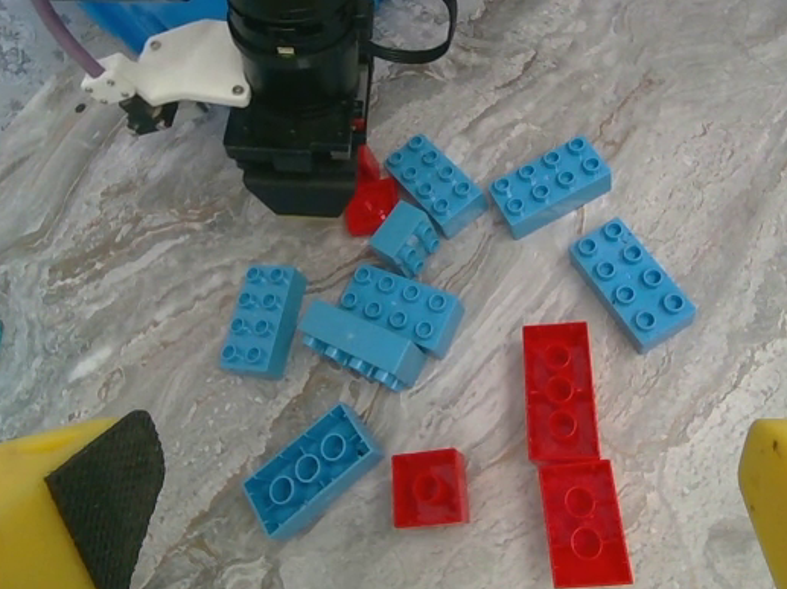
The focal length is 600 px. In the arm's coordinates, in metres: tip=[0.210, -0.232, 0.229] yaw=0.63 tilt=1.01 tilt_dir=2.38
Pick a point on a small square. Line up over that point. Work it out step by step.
Small square: pixel (430, 478)
Spot straight below the gripper: (567, 536)
Error right in the image ≈ -0.060 m
Error up in the image ≈ 0.025 m
Image right, in the arm's axes = (cos(yaw), sin(yaw)) = (cos(0.63), sin(0.63)) = (0.808, 0.589)
Image up, in the arm's axes = (-sin(yaw), cos(yaw)) = (-0.589, 0.808)
Move = error right × image right + error up × image up = -0.060 × (0.808, 0.589) + 0.025 × (-0.589, 0.808) = (-0.063, -0.015) m
Goal = tip + move = (0.210, -0.232) + (-0.063, -0.015) = (0.147, -0.247) m
Distance to move = √((-0.063)² + (-0.015)²) = 0.065 m
Lined up to begin with (within 0.02 m)? 0.065 ≥ 0.02, so no
